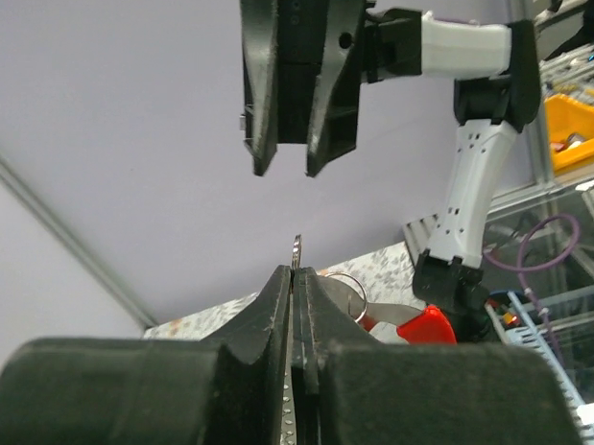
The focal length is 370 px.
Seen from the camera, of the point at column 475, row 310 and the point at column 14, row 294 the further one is the point at column 14, row 294.
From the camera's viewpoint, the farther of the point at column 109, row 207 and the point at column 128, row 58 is the point at column 109, row 207.
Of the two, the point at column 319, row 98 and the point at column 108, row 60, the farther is the point at column 108, row 60.
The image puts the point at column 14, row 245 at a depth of 77 cm.
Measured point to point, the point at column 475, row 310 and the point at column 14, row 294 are 84 cm apart.
